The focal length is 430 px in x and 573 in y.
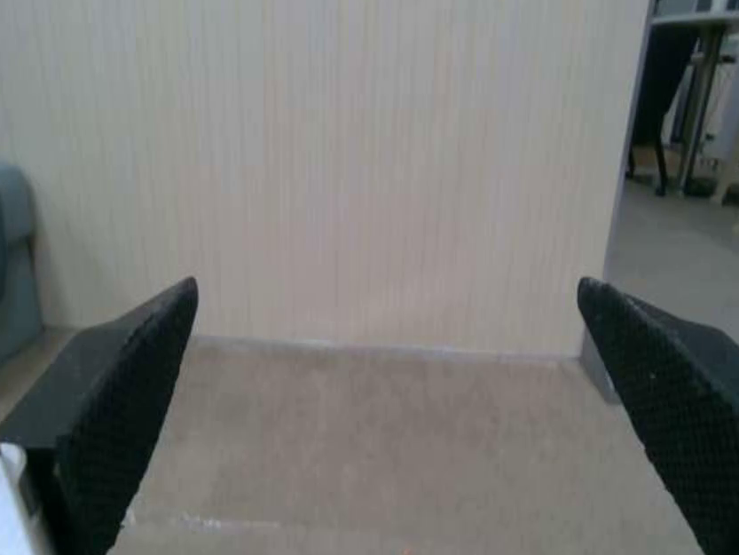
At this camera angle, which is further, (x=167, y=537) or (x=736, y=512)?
(x=167, y=537)

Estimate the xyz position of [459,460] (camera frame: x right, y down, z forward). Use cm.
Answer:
(14.6, 22.4, 71.2)

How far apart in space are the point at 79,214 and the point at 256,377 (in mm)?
463

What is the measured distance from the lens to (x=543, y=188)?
0.88 meters

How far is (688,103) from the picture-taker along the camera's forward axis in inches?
111.29

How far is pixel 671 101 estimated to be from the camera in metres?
2.52

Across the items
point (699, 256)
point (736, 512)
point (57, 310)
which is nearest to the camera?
point (736, 512)

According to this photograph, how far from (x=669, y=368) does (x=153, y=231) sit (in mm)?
966

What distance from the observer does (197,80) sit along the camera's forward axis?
2.681ft

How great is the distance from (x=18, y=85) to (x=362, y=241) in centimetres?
71.8

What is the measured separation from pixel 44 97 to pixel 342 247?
2.069 feet

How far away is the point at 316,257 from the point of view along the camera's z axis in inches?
36.15

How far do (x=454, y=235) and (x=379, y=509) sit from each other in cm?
45.7

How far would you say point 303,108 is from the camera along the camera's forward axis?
32.85 inches

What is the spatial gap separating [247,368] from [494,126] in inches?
24.11

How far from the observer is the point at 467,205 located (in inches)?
35.06

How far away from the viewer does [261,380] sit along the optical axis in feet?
2.80

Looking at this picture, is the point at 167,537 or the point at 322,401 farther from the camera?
the point at 322,401

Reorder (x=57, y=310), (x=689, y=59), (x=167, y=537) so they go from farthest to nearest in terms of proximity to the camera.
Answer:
(x=689, y=59), (x=57, y=310), (x=167, y=537)

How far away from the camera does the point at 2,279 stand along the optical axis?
79.4 centimetres

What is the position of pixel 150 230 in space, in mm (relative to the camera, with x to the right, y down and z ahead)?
(-467, -75, 899)

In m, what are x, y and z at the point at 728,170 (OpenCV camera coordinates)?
(1.913, -0.428, 2.384)

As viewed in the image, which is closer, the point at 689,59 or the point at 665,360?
the point at 665,360
